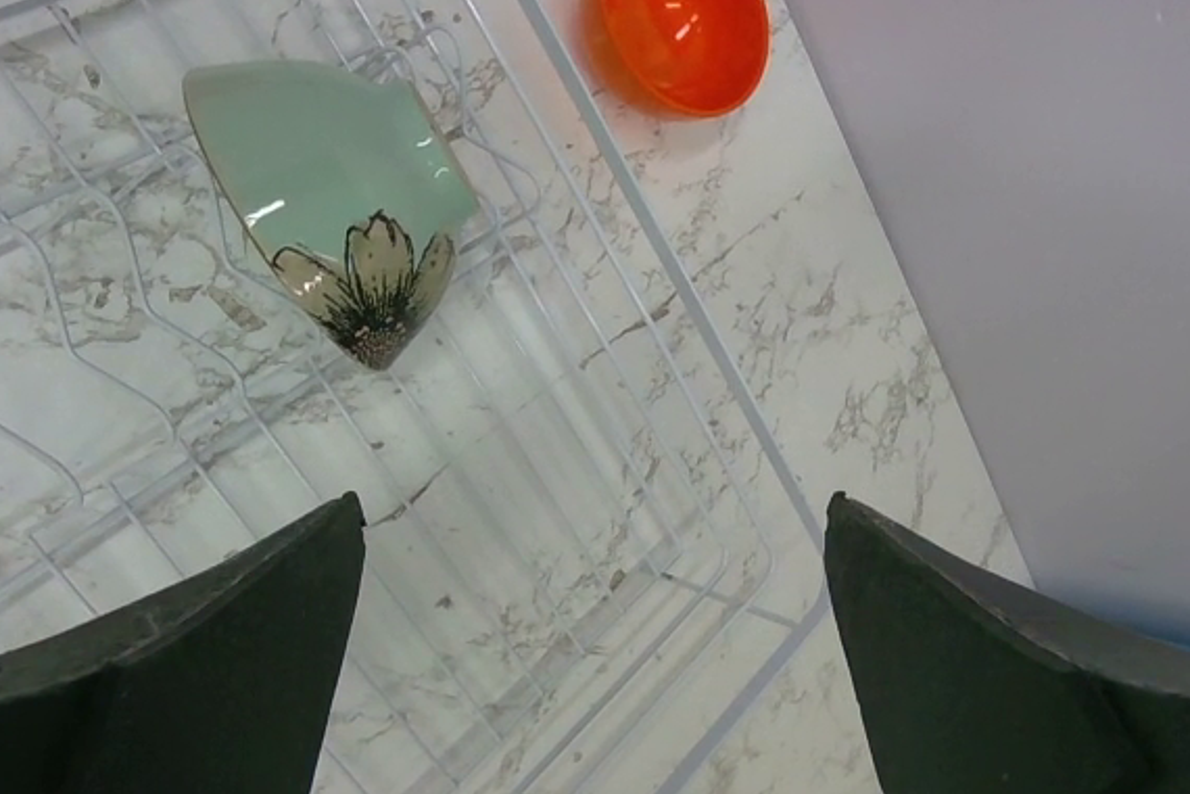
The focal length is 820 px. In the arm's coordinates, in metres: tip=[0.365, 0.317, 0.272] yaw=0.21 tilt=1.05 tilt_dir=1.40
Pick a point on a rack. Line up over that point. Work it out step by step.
Rack: pixel (570, 477)
Going straight down, the gripper lands at: (285, 491)
Error right in the picture ≈ 0.147 m
Error up in the picture ≈ 0.004 m
Picture right, in the arm's axes = (cos(yaw), sin(yaw)) = (cos(0.21), sin(0.21)) = (0.978, 0.208)
Picture up, in the arm's axes = (-sin(yaw), cos(yaw)) = (-0.208, 0.978)
Move = error right × picture right + error up × picture up = 0.147 × (0.978, 0.208) + 0.004 × (-0.208, 0.978) = (0.143, 0.034) m
Target = tip + move = (0.365, 0.317) + (0.143, 0.034) = (0.508, 0.351) m
Distance to move = √(0.143² + 0.034²) = 0.147 m
Lined up to begin with (within 0.02 m)? 0.147 ≥ 0.02, so no
